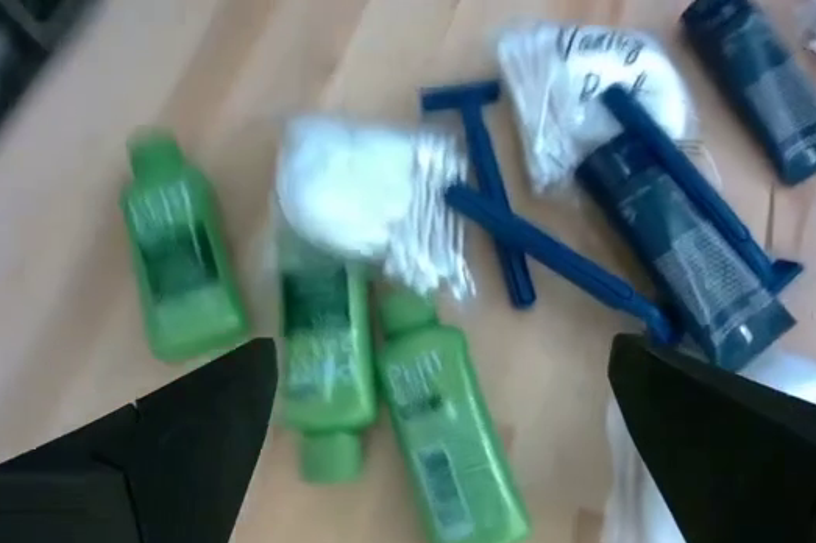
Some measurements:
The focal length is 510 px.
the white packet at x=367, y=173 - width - 7.2 centimeters
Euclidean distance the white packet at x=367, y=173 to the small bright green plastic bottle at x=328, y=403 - 8.9 centimeters
